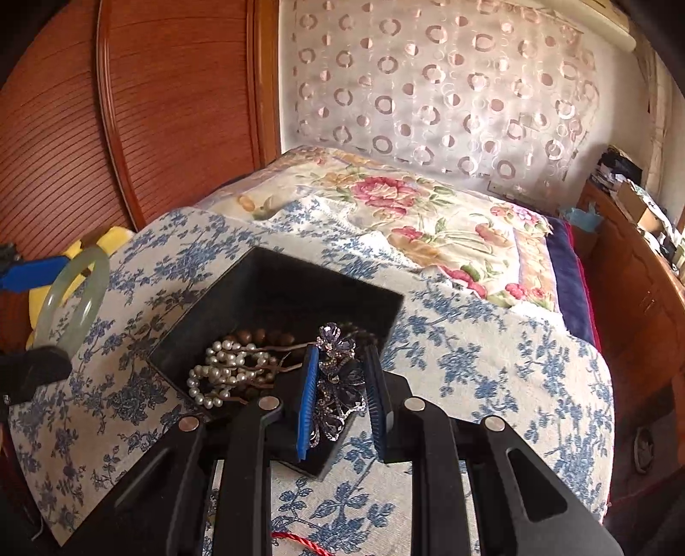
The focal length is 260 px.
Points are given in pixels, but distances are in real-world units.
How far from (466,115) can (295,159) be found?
1.229 metres

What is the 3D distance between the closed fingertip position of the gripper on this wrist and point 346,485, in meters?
0.091

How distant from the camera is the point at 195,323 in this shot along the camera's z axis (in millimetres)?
167

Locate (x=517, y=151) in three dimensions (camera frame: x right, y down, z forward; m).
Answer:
(1.225, -0.957, 1.343)

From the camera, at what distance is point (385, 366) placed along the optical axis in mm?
200

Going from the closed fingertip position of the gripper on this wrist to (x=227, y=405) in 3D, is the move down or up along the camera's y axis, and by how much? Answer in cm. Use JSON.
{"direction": "down", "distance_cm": 4.7}

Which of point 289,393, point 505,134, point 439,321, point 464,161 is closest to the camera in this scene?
point 289,393

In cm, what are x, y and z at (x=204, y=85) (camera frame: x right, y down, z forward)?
(-53.2, -79.5, 69.3)

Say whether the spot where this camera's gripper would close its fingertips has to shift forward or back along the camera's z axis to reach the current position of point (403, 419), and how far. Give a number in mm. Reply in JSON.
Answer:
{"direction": "back", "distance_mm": 54}

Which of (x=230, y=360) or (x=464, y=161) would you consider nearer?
(x=230, y=360)

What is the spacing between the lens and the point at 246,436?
0.207 feet

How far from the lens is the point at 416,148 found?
1697 mm

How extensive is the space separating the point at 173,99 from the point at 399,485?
3.699 ft

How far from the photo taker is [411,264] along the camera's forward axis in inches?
27.37

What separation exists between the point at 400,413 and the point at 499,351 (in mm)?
182

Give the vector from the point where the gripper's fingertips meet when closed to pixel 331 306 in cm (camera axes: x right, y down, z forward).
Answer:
(-0.8, -2.3, 7.5)

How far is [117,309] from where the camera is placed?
0.735 feet

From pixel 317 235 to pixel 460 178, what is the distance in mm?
1511

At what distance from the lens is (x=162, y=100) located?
56.8cm

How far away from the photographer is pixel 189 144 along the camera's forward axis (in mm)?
785

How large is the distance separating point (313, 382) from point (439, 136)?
1.976 m

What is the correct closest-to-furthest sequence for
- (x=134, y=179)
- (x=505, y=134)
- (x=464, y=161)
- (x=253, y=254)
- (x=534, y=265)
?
(x=253, y=254) < (x=134, y=179) < (x=534, y=265) < (x=505, y=134) < (x=464, y=161)

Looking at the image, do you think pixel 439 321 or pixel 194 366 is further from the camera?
pixel 439 321

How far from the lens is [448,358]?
0.669ft

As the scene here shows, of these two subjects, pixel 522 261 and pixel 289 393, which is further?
pixel 522 261

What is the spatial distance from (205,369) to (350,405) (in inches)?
4.37

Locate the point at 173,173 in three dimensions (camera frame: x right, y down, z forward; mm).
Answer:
(-629, -431, 773)
